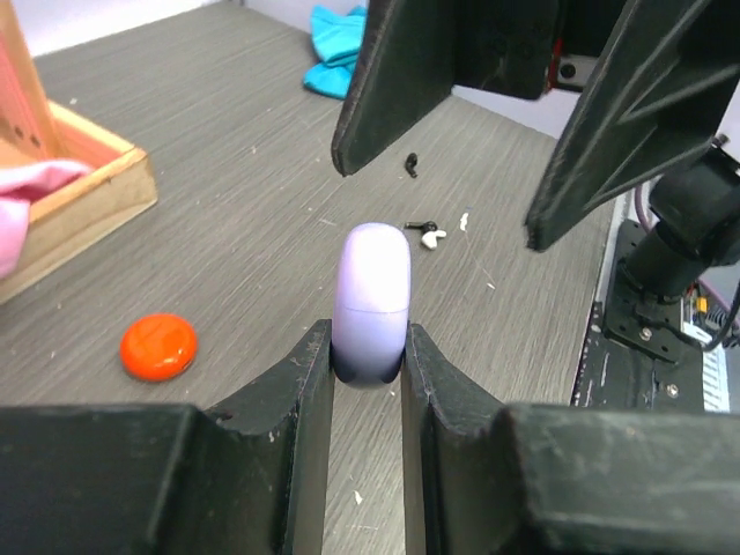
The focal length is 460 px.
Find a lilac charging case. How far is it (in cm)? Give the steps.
Pixel: (374, 280)
Edge pixels: (363, 385), (381, 223)
Size in the image = √((381 - 363)² + (385 - 223)²) = 163 px
Physical size ≈ 4.4 cm
Distance = focal length · physical size / size in the image = 460 · 4.4 / 163 = 12.4 cm
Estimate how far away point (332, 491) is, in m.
0.285
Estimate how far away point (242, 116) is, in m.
0.546
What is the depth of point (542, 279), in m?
0.457
